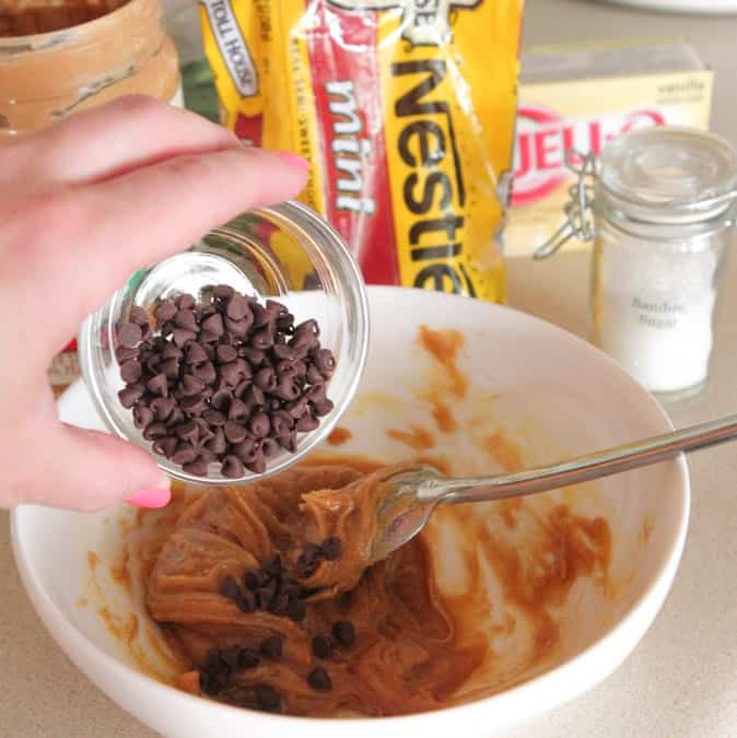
Input: Give me the range from the camera to the pile of chocolate chips near [222, 381]. Measure in millimetres. Roughly is fine.
Output: around 514 mm
Input: What's the depth of the white bowl rim near [442, 713] in this frame (millimetres)? Roughly is fine.
Output: around 445 mm
Input: Find the distance between the point at [504, 74] and the camera. Measure in millimetres. Roughly is fine.
Output: around 617 mm
Input: What's the depth of the point at [109, 205] in this frame (millimetres)? Roughly is fine.
Output: around 432 mm
Input: How far back from the lens is the point at [241, 371] (millimetres)? Roughly is fine.
Output: around 516 mm
Input: How far from the camera would you say the point at [55, 66] is (millimetres)? Roughly is fine.
Output: around 567 mm
